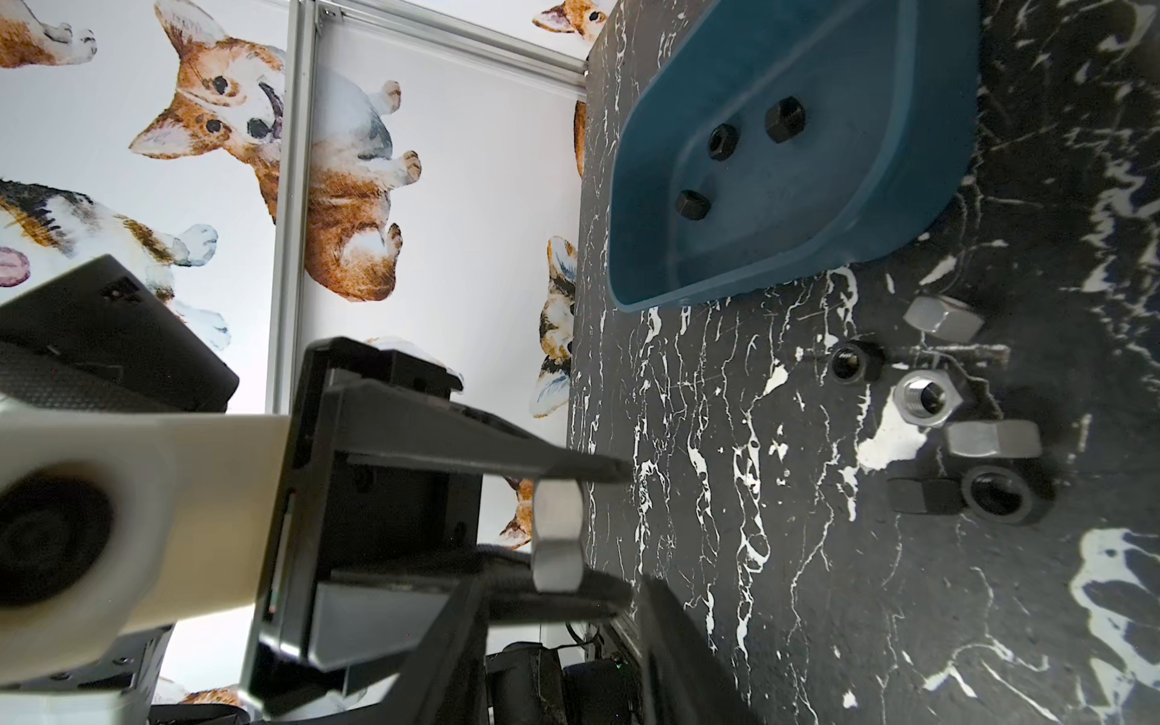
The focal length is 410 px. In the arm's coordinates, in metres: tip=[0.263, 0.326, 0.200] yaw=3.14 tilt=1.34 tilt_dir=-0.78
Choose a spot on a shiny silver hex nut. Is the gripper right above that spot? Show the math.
Shiny silver hex nut: at (932, 394)
Where the gripper would land: (1039, 565)
Gap right in the picture ~ -0.019 m
Gap up in the picture ~ 0.065 m
Picture right, in the arm's axes = (cos(yaw), sin(yaw)) = (cos(3.14), sin(3.14)) = (-1.000, 0.002)
Picture up, in the arm's axes = (-sin(yaw), cos(yaw)) = (-0.002, -1.000)
Move = gap right * picture right + gap up * picture up = -0.019 * (-1.000, 0.002) + 0.065 * (-0.002, -1.000) = (0.019, -0.065) m
Goal = tip + move = (0.263, 0.326) + (0.019, -0.065) = (0.282, 0.261) m
Length of the move = sqrt(0.019**2 + (-0.065)**2) = 0.068 m
Lined up (within 0.02 m)? 0.068 >= 0.02, so no
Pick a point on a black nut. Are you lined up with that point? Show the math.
Black nut: at (787, 114)
Where the gripper would land: (1039, 565)
Gap right in the picture ~ -0.049 m
Gap up in the picture ~ 0.237 m
Picture right, in the arm's axes = (cos(yaw), sin(yaw)) = (cos(3.14), sin(3.14)) = (-1.000, 0.002)
Picture up, in the arm's axes = (-sin(yaw), cos(yaw)) = (-0.002, -1.000)
Move = gap right * picture right + gap up * picture up = -0.049 * (-1.000, 0.002) + 0.237 * (-0.002, -1.000) = (0.049, -0.237) m
Goal = tip + move = (0.263, 0.326) + (0.049, -0.237) = (0.312, 0.089) m
Length of the move = sqrt(0.049**2 + (-0.237)**2) = 0.242 m
Lined up (within 0.02 m)? 0.242 >= 0.02, so no
